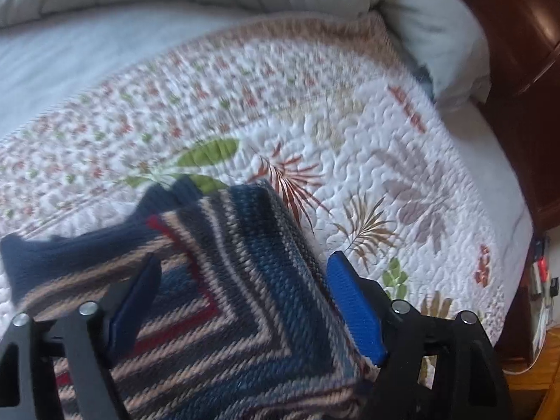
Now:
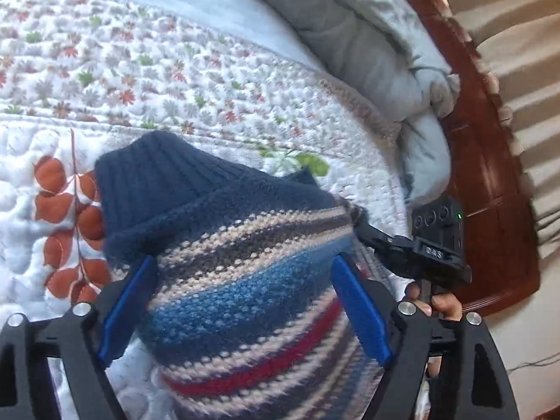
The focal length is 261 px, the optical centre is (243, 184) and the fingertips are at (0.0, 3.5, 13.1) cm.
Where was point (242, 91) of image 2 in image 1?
[106, 138]
